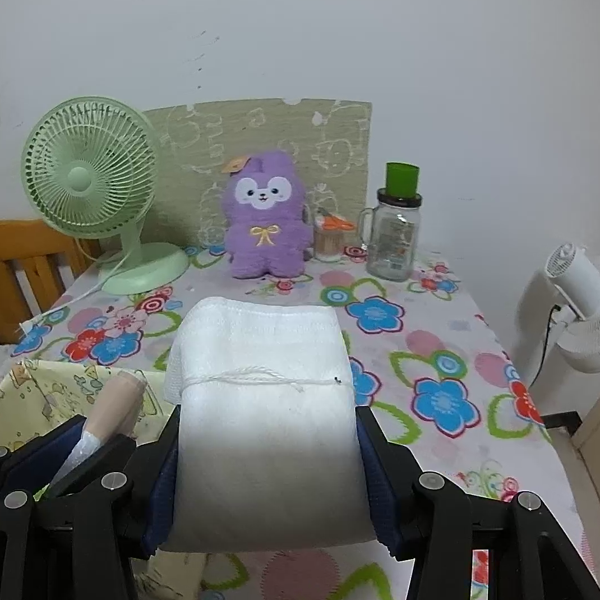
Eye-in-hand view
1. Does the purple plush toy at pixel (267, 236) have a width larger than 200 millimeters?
No.
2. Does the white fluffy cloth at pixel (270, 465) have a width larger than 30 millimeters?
Yes.
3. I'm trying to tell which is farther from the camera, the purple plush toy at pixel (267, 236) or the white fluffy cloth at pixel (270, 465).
The purple plush toy is further.
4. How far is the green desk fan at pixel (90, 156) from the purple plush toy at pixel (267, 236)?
Around 294 millimeters, point to point.
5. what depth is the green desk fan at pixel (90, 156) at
It's roughly 369 millimeters from the lens.
